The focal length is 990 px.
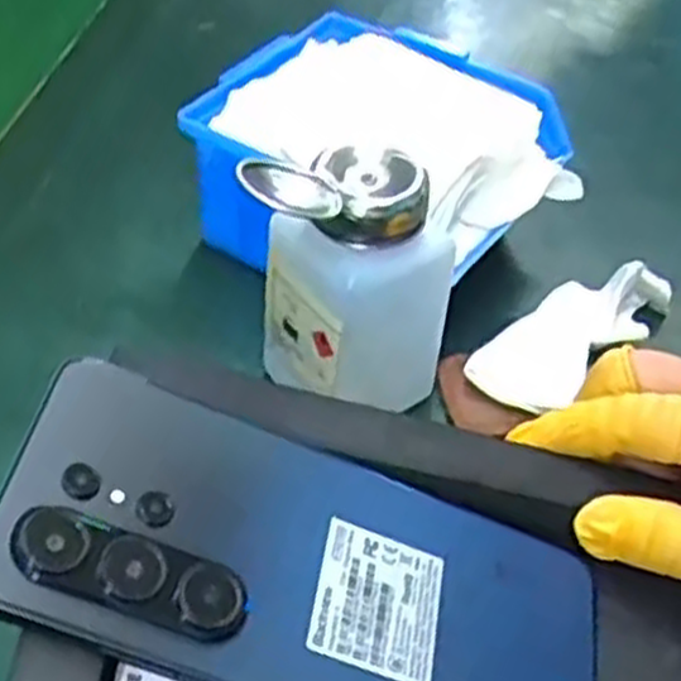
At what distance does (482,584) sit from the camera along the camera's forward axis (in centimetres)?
28.4

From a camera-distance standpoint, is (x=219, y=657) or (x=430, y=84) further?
(x=430, y=84)

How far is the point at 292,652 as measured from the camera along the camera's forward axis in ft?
0.806

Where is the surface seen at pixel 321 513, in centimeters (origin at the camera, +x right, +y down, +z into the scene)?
(-0.5, 4.8, 27.4)

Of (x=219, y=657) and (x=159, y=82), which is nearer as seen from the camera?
(x=219, y=657)

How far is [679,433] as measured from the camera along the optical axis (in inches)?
11.65

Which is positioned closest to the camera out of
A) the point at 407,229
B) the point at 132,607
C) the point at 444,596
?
the point at 132,607

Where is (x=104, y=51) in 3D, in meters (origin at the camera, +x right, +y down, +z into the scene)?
(-0.142, -0.173, 0.604)

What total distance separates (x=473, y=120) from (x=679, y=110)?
1.473 ft

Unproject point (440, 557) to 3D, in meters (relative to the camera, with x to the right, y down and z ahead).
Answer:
(0.029, 0.062, 0.282)

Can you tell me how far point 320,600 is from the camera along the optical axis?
0.258 meters

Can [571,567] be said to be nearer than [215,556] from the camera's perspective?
No

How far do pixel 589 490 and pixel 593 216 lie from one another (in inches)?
7.60

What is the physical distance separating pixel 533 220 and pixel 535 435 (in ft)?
0.564

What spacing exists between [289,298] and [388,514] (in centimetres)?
10.1

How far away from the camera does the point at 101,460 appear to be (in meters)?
0.257

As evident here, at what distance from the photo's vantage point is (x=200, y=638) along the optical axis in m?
0.238

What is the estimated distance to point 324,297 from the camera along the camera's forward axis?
0.335 meters

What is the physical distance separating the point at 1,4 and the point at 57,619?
38.39 inches

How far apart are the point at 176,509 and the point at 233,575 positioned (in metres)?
0.023

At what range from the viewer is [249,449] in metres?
0.279

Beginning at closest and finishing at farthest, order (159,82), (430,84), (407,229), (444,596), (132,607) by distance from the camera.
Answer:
(132,607) → (444,596) → (407,229) → (430,84) → (159,82)

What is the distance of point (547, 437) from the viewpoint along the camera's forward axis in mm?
311
